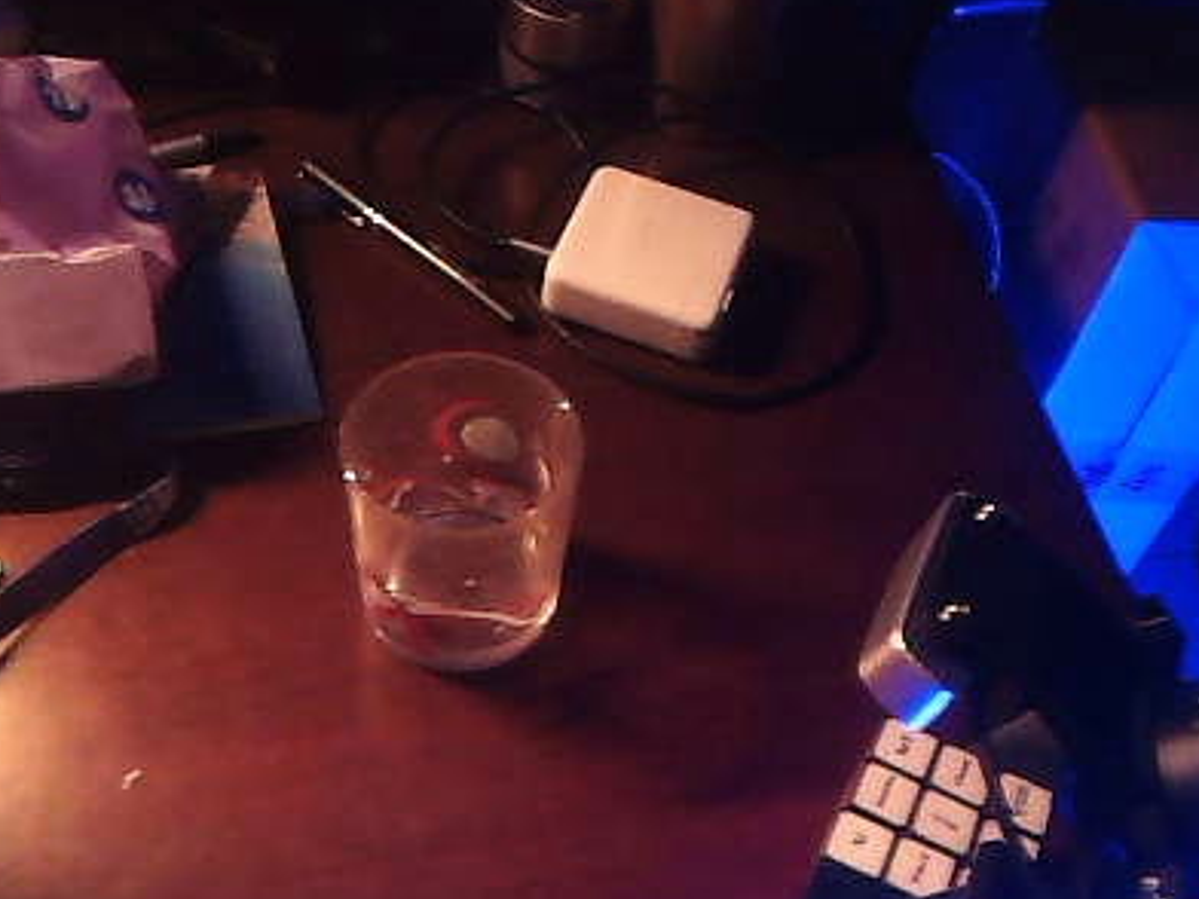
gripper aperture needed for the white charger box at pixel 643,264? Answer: Approximately 7.8 centimetres
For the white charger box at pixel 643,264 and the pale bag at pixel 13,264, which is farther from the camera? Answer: The white charger box
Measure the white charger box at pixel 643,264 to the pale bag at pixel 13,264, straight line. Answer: Approximately 25.1 centimetres
